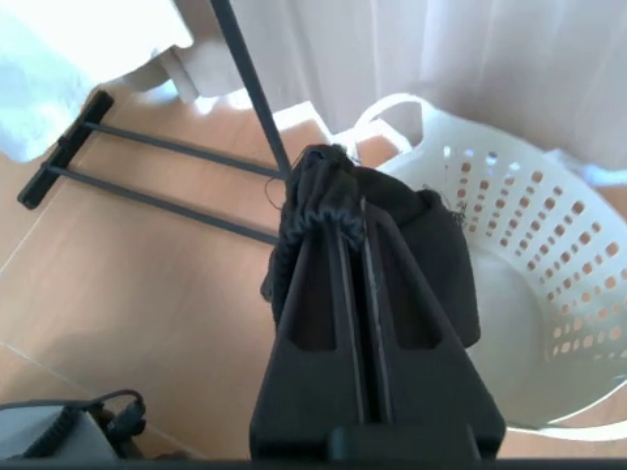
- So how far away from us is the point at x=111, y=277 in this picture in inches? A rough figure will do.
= 40
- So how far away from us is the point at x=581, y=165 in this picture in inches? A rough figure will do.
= 36
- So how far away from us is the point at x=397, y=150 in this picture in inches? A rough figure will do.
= 42
